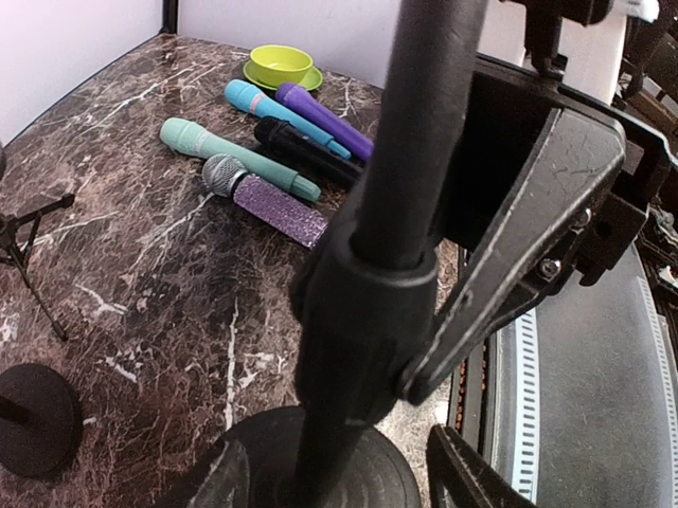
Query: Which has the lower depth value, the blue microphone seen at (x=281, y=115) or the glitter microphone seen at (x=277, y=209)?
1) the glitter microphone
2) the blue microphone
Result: 1
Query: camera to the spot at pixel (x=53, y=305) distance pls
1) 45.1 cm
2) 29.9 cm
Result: 2
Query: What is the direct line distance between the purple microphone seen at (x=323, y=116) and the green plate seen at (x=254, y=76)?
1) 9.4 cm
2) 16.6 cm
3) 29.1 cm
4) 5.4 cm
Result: 2
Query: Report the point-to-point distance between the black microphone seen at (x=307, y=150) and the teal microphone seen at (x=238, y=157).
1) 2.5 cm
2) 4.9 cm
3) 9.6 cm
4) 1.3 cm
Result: 3
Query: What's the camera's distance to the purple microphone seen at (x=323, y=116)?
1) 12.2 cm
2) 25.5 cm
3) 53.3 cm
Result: 3
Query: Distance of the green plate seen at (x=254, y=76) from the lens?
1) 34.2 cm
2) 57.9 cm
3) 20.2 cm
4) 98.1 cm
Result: 2
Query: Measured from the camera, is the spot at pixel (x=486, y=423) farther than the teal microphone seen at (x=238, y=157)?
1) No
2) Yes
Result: 1
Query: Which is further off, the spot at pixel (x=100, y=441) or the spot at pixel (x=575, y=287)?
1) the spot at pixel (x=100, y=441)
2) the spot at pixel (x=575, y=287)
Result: 2
